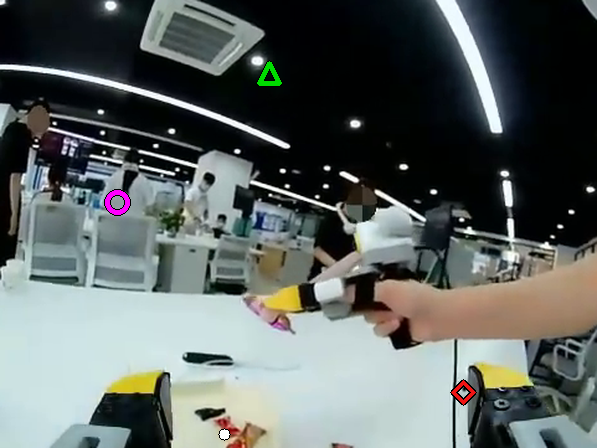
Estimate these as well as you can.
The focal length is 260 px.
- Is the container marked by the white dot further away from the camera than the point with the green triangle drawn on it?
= no
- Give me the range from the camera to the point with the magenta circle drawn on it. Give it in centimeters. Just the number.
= 179.3
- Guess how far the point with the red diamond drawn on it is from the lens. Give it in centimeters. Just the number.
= 46.2
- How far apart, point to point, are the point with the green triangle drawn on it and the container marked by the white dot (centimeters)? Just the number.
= 338.9
